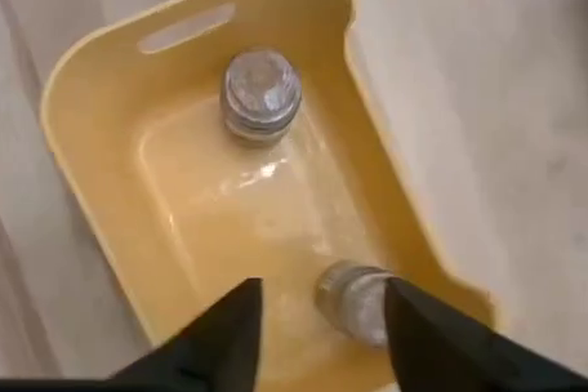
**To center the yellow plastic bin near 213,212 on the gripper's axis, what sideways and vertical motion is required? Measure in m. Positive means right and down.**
[-0.052, +0.025]

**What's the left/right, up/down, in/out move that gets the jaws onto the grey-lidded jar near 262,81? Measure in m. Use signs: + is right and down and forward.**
[-0.021, -0.048, +0.102]

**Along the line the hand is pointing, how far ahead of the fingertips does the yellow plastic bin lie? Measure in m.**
0.134

